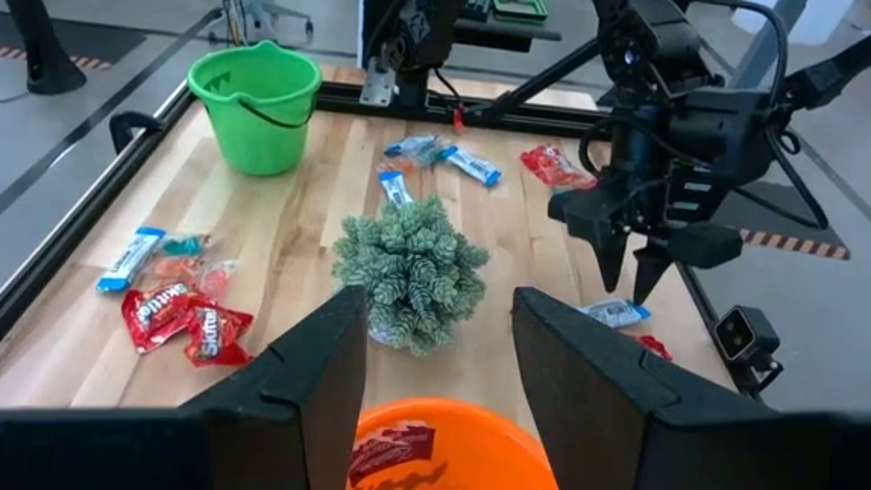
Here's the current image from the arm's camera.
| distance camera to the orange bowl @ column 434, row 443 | 32 cm |
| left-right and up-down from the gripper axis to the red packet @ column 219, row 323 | left 18 cm and down 19 cm |
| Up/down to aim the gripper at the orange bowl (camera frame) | down |
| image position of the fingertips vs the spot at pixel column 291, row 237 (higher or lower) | lower |
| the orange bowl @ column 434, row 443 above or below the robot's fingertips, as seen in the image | below |
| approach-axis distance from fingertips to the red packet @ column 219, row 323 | 31 cm |
